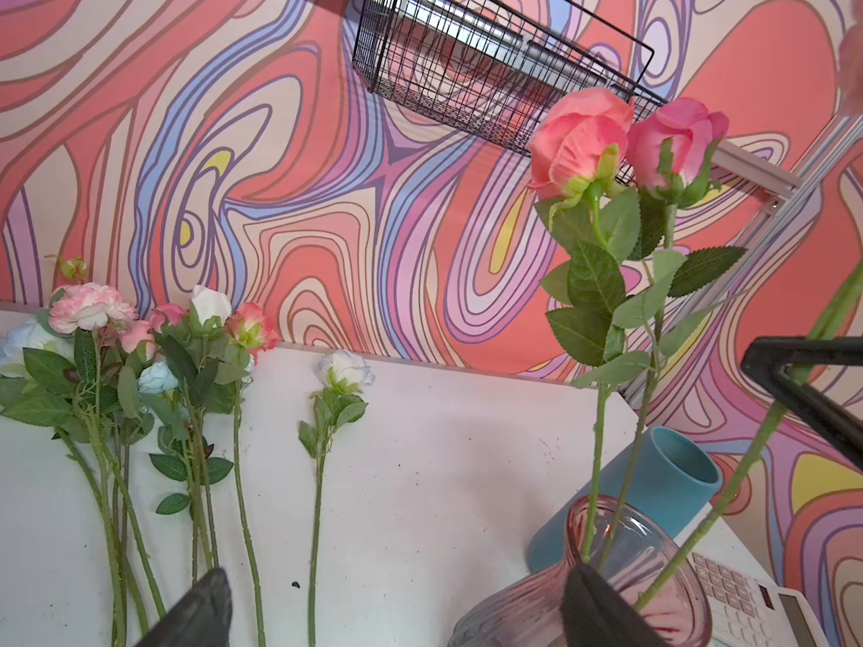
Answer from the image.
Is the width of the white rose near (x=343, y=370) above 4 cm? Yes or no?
Yes
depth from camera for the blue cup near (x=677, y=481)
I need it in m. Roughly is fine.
Around 0.37 m
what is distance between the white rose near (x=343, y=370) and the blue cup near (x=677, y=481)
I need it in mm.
Around 404 mm
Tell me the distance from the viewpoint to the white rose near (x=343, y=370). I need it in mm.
Around 589 mm
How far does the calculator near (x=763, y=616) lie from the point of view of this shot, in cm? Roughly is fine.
Around 53 cm
